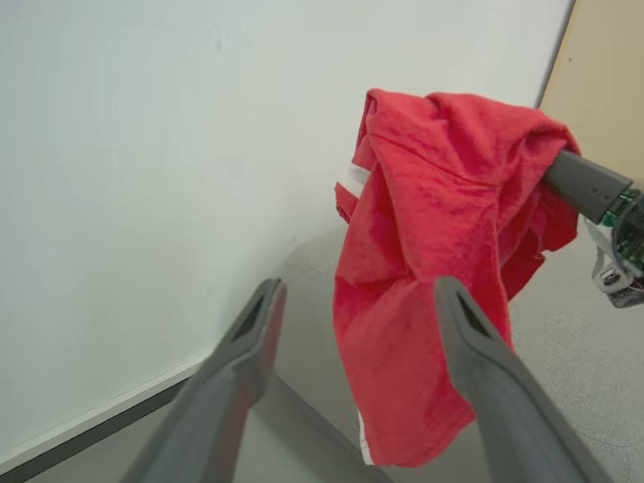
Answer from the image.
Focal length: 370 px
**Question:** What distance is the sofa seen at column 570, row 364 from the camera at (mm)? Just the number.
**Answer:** 399

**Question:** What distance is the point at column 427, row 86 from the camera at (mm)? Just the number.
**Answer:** 912

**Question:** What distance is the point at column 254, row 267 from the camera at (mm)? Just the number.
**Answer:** 730

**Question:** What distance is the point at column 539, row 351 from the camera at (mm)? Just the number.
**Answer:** 414

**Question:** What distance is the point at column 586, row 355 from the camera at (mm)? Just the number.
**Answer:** 410

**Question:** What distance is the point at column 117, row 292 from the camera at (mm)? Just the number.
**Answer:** 549

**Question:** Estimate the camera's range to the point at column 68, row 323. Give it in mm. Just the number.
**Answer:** 516

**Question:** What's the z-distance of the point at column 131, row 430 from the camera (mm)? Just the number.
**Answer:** 637

